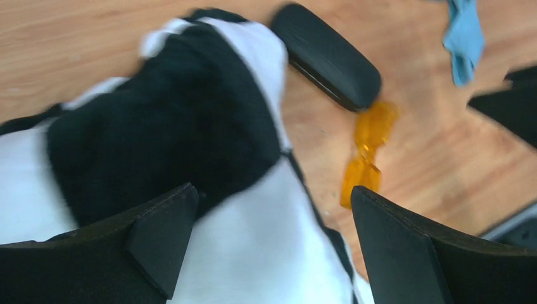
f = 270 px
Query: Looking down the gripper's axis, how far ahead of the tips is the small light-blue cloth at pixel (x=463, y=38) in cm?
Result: Approximately 30.2 cm
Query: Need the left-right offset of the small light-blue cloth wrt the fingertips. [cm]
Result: 26.9 cm to the right
